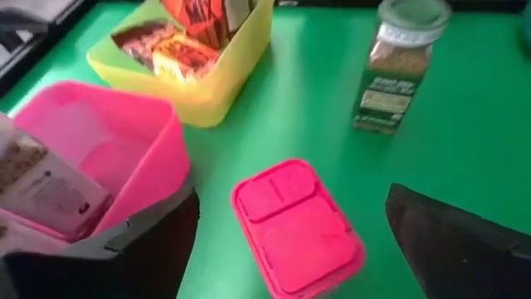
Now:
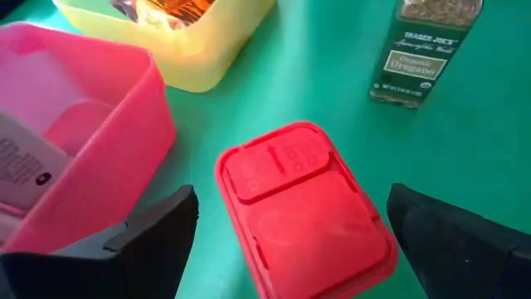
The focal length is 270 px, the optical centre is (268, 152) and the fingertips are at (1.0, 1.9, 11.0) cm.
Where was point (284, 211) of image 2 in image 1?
[283, 228]
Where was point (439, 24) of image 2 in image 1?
[399, 72]
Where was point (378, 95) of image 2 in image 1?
[360, 124]
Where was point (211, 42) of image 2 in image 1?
[218, 89]
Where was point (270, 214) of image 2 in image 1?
[273, 230]
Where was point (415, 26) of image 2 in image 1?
[382, 73]
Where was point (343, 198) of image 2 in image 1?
[324, 216]
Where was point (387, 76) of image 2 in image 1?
[365, 111]
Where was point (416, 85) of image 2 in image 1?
[389, 117]
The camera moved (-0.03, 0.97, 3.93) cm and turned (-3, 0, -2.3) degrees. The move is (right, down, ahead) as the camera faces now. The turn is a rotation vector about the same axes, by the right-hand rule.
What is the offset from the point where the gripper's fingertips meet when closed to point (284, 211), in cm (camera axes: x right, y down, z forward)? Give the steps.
Match in image 1: (283, 228)
Lens distortion: small
With the camera's turn undone = (283, 228) rotated by (3, 0, 2.3) degrees = (280, 213)
Disparity in x = 280 − 284 = -4 px, too small to triangulate
Depth ≈ 9.1 cm
Right of the camera = (x − centre x) × depth / focal length = (284 − 268) × 9.1 / 270 = 0.5 cm
Down from the camera = (y − centre y) × depth / focal length = (211 − 152) × 9.1 / 270 = 2.0 cm
Offset = (right, down, depth) − fingertips = (0.5, 2.0, 9.1) − (1.0, 1.9, 11.0) = (-0.5, 0.1, -1.9) cm
Would closing now pinch that exact spot? yes
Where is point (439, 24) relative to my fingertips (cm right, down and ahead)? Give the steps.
Match in image 1: (399, 72)
Lens distortion: small
With the camera's turn undone = (399, 72) rotated by (3, 0, 2.3) degrees = (405, 62)
Disparity in y = 62 − 24 = 38 px
Pixels from centre = 62 − 152 = -90 px
Depth = (focal length × move down − pixels from centre × move ahead) / disparity = (270 × 0.97 − (-90) × 3.93) / 38 = (261.9 − (-353.7)) / 38 = 615.6 / 38 = 16.2 cm
Right of the camera ≈ 10.4 cm
Down from the camera ≈ -7.8 cm
Offset = (right, down, depth) − fingertips = (10.4, -7.8, 16.2) − (1.0, 1.9, 11.0) = (9.4, -9.7, 5.2) cm
Would closing now pinch that exact spot? no
